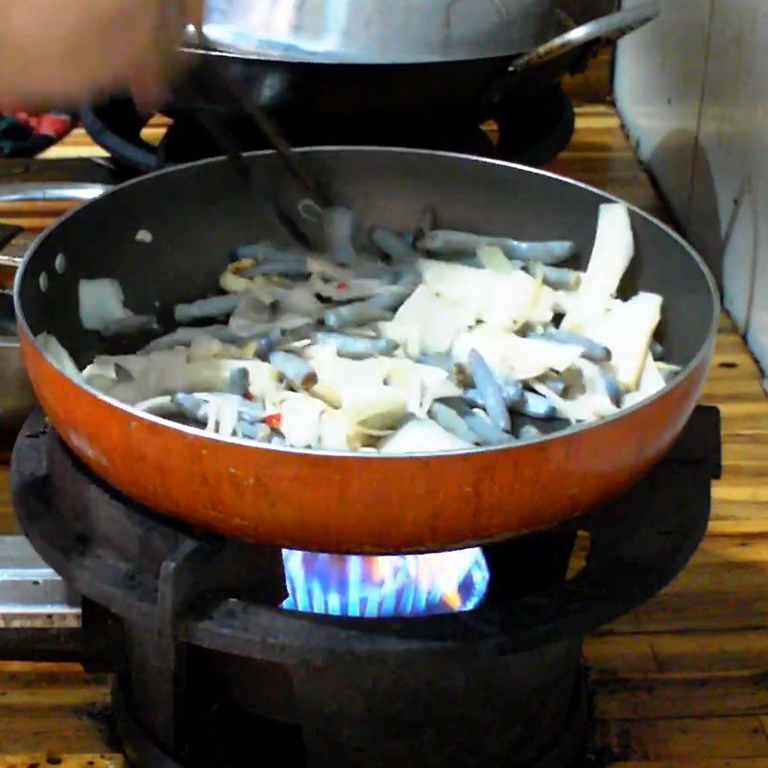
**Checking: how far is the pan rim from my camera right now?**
about 634 millimeters

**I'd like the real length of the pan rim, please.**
about 289 millimeters

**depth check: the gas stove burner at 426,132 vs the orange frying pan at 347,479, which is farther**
the gas stove burner

